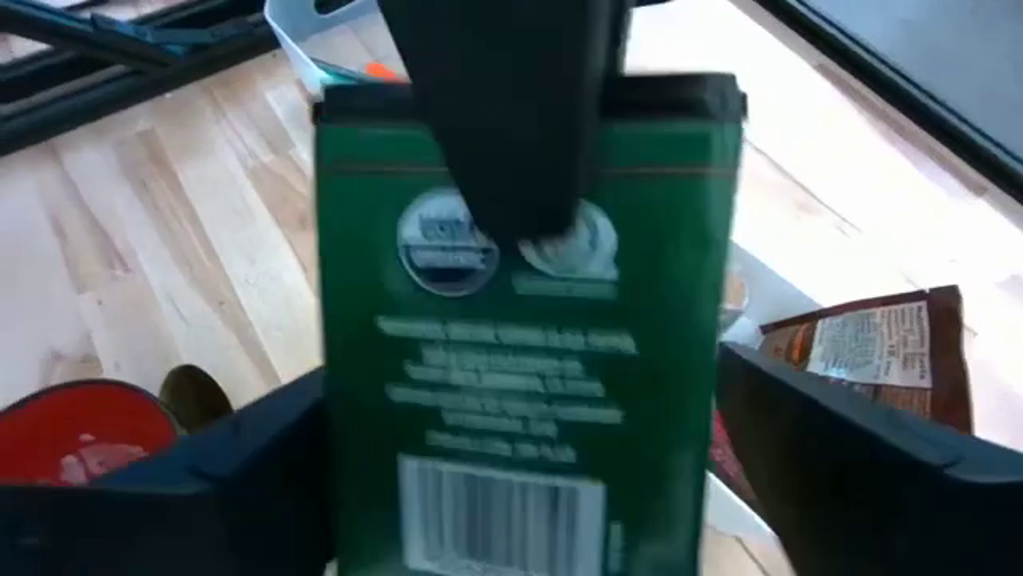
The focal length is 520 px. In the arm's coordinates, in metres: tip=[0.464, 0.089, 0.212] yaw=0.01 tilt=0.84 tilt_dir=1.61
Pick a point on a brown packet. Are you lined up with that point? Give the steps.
Brown packet: pixel (879, 343)
Where the gripper would land if it went straight down: (558, 373)
Error right in the image ≈ 0.174 m
Error up in the image ≈ 0.060 m
Image right, in the arm's axes = (cos(yaw), sin(yaw)) = (cos(0.01), sin(0.01)) = (1.000, 0.010)
Image up, in the arm's axes = (-sin(yaw), cos(yaw)) = (-0.010, 1.000)
Move = error right * image right + error up * image up = 0.174 * (1.000, 0.010) + 0.060 * (-0.010, 1.000) = (0.173, 0.062) m
Target = tip + move = (0.464, 0.089) + (0.173, 0.062) = (0.637, 0.151) m
Length of the move = sqrt(0.173^2 + 0.062^2) = 0.184 m
Lined up (within 0.02 m)? 0.184 >= 0.02, so no
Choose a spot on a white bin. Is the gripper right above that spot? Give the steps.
White bin: pixel (336, 42)
Where the gripper would land if it went straight down: (558, 373)
Error right in the image ≈ -0.168 m
Error up in the image ≈ 0.368 m
Image right, in the arm's axes = (cos(yaw), sin(yaw)) = (cos(0.01), sin(0.01)) = (1.000, 0.010)
Image up, in the arm's axes = (-sin(yaw), cos(yaw)) = (-0.010, 1.000)
Move = error right * image right + error up * image up = -0.168 * (1.000, 0.010) + 0.368 * (-0.010, 1.000) = (-0.172, 0.366) m
Target = tip + move = (0.464, 0.089) + (-0.172, 0.366) = (0.292, 0.455) m
Length of the move = sqrt((-0.172)^2 + 0.366^2) = 0.404 m
Lined up (within 0.02 m)? 0.404 >= 0.02, so no
